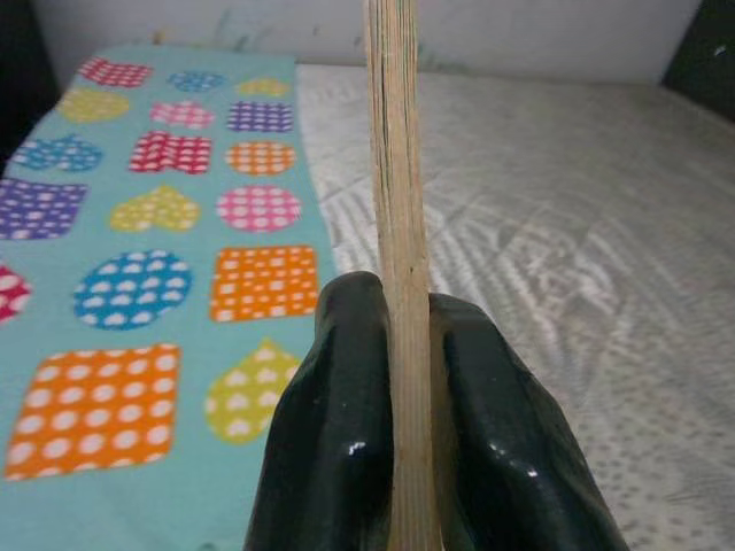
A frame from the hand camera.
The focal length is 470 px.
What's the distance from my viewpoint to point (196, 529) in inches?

14.5

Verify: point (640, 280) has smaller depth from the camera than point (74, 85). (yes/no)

Yes.

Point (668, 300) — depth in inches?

26.1

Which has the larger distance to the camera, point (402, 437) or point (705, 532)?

point (705, 532)

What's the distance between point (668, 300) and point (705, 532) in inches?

13.3

